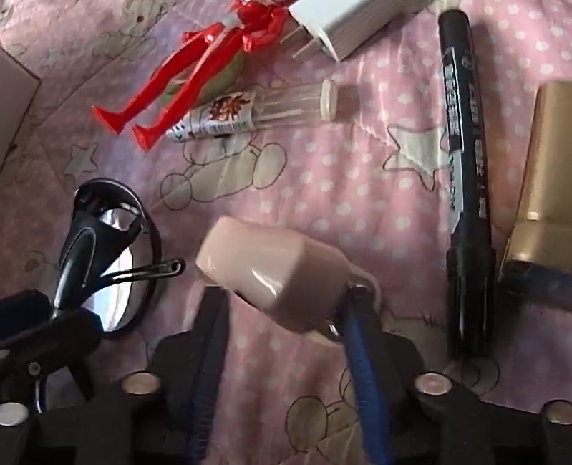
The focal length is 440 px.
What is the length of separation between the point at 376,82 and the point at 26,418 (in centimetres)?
16.5

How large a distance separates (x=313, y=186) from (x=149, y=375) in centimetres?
10.2

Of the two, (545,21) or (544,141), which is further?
(545,21)

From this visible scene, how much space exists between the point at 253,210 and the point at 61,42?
0.244 meters

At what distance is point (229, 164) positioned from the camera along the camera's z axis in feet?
0.605

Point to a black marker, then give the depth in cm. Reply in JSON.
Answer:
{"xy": [462, 169], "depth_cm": 13.4}

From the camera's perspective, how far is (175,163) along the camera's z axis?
0.643 feet

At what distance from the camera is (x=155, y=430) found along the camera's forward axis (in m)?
0.073

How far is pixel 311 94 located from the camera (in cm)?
17.9

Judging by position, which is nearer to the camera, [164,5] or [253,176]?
[253,176]

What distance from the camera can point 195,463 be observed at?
0.235 feet

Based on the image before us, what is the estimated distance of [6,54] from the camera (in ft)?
0.813

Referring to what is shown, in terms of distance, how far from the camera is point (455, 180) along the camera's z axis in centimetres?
13.5

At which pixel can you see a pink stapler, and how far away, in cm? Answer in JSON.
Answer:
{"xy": [278, 270], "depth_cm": 10.9}

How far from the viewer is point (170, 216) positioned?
187 millimetres

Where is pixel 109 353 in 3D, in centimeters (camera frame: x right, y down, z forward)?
(-7.5, 5.4, 17.5)

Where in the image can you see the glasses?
(115,276)

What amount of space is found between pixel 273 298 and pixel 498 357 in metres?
0.073

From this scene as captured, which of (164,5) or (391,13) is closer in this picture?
(391,13)

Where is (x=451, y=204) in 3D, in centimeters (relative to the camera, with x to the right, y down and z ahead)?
(5.4, -0.8, 13.6)
